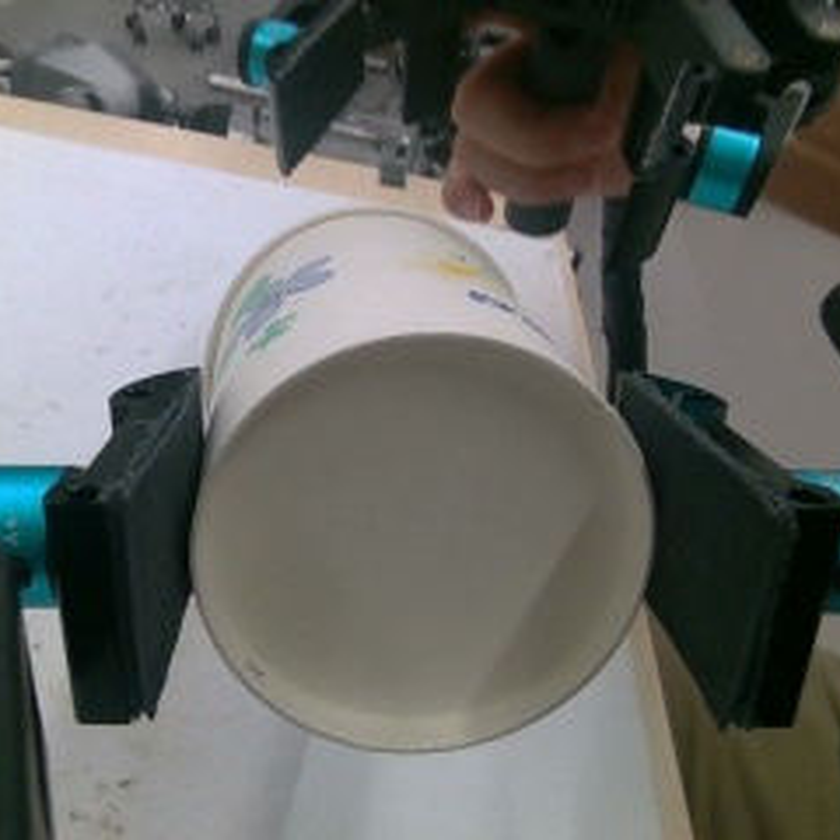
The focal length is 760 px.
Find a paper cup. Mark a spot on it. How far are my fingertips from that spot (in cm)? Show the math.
Where the fingertips would meet: at (404, 469), depth ≈ 11.4 cm
Paper cup: at (418, 540), depth ≈ 8.4 cm
Forward = object depth − fingertip depth = 8.4 − 11.4 = -3.0 cm
Right of the fingertips ≈ -0.1 cm
Down from the fingertips ≈ 0.6 cm
Distance = √(forward² + right² + down²) = √((-3.0)² + (-0.1)² + 0.6²) = 3.1 cm
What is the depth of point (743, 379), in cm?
165.9
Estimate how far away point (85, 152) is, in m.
0.504
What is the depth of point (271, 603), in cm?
8.7
